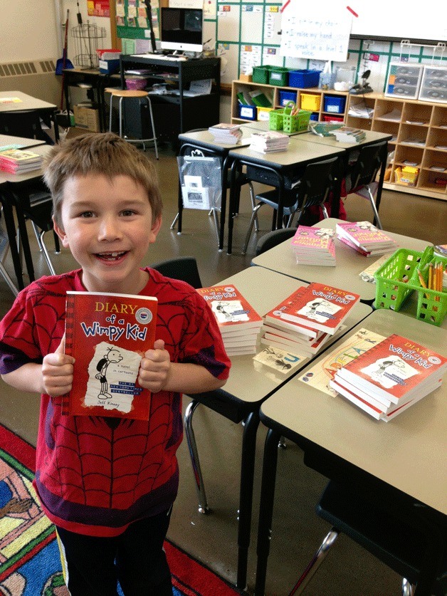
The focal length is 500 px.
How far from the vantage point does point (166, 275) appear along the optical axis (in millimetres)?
1844

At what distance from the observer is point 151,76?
6.54 meters

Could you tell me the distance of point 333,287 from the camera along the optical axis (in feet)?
5.79

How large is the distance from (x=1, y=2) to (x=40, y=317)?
7551 millimetres

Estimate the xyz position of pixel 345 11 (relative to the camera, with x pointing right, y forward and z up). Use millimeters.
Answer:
(1329, 5480, 3122)

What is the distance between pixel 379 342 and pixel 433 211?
4.00 metres

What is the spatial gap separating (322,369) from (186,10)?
20.2 ft

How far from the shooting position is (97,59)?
774cm

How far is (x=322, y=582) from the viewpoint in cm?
157

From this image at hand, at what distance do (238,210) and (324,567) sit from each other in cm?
364

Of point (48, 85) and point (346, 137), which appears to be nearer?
point (346, 137)

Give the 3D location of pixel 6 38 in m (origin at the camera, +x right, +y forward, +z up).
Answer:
(-3.01, 6.98, 3.59)

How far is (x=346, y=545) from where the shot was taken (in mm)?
1690

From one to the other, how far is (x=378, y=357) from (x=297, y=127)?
3371 millimetres

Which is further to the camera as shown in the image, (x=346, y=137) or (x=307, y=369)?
(x=346, y=137)

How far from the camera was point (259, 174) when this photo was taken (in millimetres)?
3594

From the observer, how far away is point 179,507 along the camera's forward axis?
1817 mm

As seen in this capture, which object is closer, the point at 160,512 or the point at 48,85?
the point at 160,512

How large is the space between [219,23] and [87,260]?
6686mm

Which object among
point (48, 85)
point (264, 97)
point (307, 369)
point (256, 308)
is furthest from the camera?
point (48, 85)

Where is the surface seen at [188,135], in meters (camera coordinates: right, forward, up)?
(-0.28, 3.95, 1.27)

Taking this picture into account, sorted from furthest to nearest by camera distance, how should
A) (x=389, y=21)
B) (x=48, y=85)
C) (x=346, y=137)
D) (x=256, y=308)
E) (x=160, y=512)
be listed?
(x=48, y=85) → (x=389, y=21) → (x=346, y=137) → (x=256, y=308) → (x=160, y=512)

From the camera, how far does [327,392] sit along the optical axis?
4.25 ft
